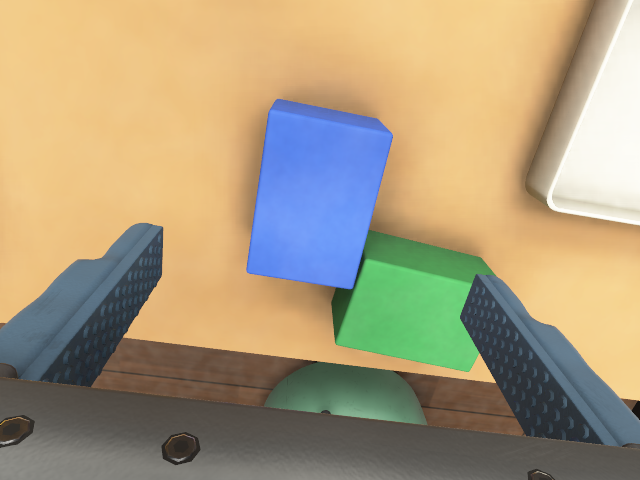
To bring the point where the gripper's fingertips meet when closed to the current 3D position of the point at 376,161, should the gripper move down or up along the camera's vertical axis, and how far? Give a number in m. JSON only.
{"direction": "up", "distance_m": 0.049}

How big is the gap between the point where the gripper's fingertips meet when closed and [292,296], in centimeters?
13.1

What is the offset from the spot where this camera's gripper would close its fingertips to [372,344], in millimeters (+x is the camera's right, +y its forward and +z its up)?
(30, 90, -48)

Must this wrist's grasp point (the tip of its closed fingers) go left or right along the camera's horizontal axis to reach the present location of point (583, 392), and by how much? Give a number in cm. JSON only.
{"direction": "right", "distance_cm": 6.2}

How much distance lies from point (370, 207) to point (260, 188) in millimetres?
54

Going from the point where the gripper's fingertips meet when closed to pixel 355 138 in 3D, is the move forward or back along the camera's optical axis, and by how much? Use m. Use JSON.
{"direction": "forward", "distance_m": 0.040}

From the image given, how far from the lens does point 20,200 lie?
247 millimetres

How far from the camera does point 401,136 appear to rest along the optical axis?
9.36 inches

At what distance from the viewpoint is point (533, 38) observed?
218 mm

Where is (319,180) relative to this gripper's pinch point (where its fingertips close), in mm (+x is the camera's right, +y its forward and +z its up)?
(0, 48, 41)

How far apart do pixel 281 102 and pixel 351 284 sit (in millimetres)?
101

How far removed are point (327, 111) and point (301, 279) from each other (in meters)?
0.088

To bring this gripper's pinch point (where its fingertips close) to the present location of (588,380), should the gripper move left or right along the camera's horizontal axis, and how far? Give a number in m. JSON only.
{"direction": "right", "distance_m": 0.066}

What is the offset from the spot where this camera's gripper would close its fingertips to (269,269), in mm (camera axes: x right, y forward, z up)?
(-27, 67, -3)

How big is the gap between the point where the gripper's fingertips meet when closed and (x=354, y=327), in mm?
94

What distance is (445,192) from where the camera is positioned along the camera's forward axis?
0.827 ft

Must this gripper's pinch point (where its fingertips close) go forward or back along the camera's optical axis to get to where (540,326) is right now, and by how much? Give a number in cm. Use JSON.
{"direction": "back", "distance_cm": 2.8}

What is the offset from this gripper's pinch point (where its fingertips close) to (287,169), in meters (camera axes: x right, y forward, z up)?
(-0.015, 0.046, 0.045)

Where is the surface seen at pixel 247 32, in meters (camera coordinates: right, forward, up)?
(-0.037, 0.214, 0.105)

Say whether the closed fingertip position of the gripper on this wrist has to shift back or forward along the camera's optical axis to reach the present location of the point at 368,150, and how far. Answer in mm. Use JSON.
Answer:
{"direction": "forward", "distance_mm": 43}
